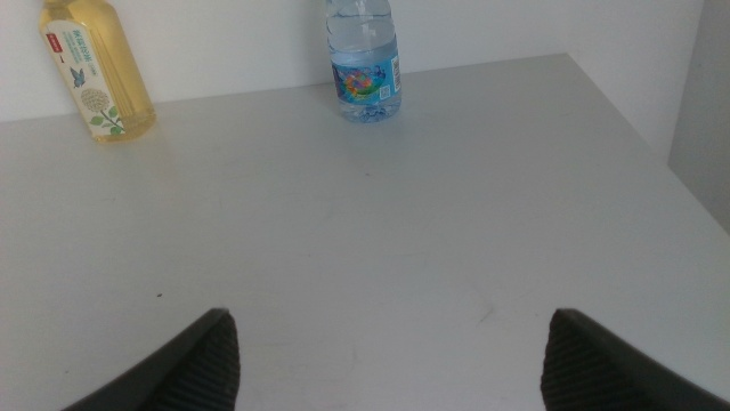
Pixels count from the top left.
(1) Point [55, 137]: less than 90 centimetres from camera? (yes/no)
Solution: Yes.
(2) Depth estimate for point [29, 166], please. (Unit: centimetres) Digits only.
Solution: 53.6
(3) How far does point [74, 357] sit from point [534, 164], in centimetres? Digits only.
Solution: 35.4
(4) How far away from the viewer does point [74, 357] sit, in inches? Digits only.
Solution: 12.3
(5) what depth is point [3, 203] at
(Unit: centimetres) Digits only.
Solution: 47.7
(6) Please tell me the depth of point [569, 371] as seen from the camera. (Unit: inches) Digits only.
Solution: 4.1
